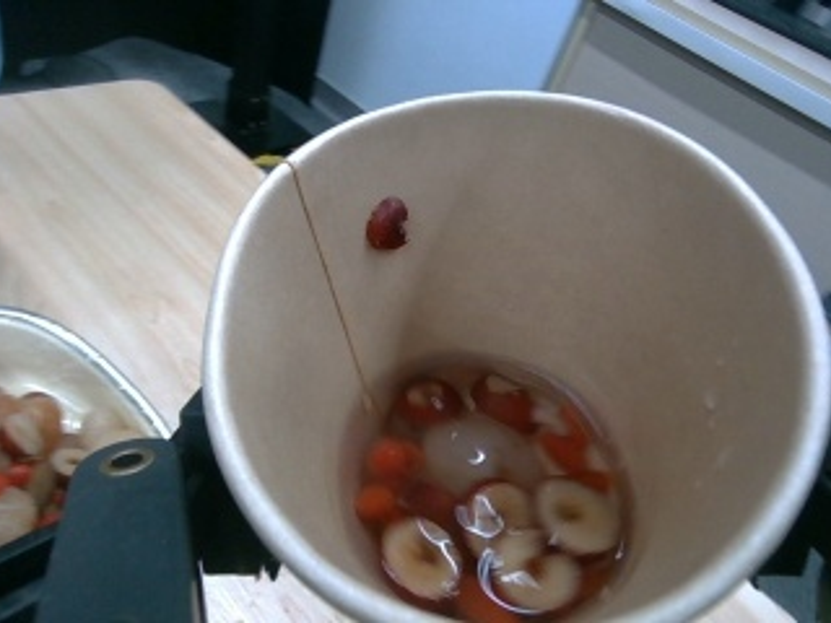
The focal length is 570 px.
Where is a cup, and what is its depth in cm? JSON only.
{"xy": [611, 260], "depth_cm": 11.2}
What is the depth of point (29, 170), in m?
0.472
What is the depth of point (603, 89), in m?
1.331
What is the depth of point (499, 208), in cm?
11.8
